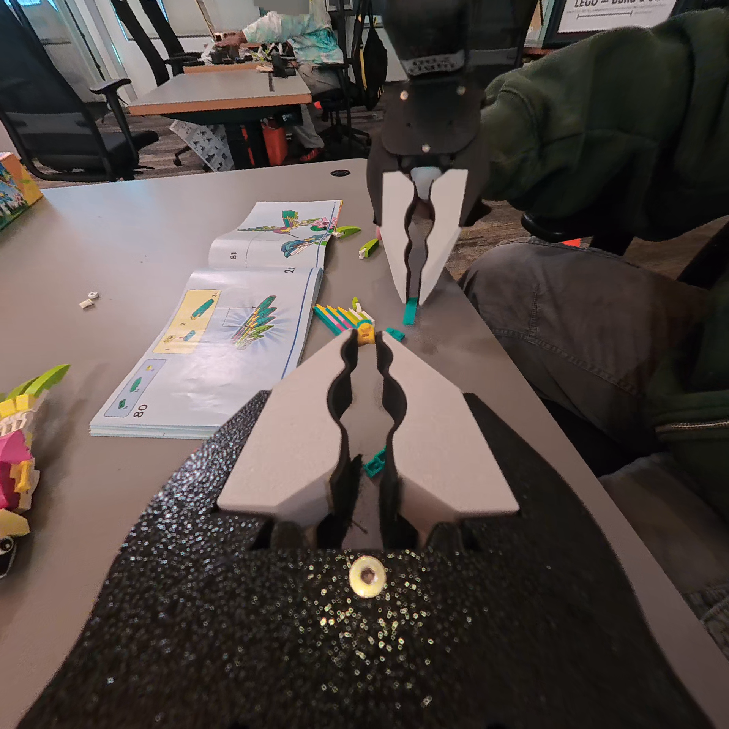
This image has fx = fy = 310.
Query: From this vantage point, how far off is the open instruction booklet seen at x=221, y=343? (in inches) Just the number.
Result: 10.0
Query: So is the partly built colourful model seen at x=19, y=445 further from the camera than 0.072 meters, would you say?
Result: yes
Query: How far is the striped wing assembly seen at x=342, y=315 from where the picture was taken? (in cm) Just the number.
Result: 26.5
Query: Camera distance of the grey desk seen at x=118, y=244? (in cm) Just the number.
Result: 38.3
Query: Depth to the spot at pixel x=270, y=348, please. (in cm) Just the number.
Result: 24.8
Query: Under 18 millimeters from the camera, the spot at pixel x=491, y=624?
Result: no
